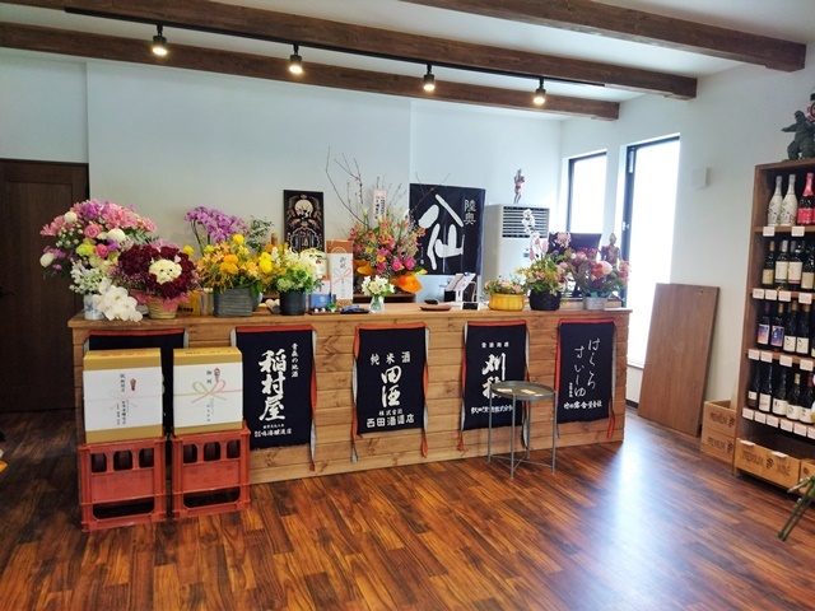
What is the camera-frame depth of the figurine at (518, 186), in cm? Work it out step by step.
Edges: (519, 168), (519, 202)
True size across the line of sight ≈ 36.5 cm
Size in pixels = 202 − 168 = 34 px
Focal length ≈ 640 px
Distance = focal length × true size ÷ size in pixels = 640 × 36.5 ÷ 34 = 687.1 cm
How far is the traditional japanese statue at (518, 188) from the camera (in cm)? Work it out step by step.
Edges: (519, 168), (518, 203)
True size across the line of sight ≈ 36.6 cm
Size in pixels = √((519 − 518)² + (203 − 168)²) = 35 px
Distance = focal length × true size ÷ size in pixels = 640 × 36.6 ÷ 35 = 669.3 cm
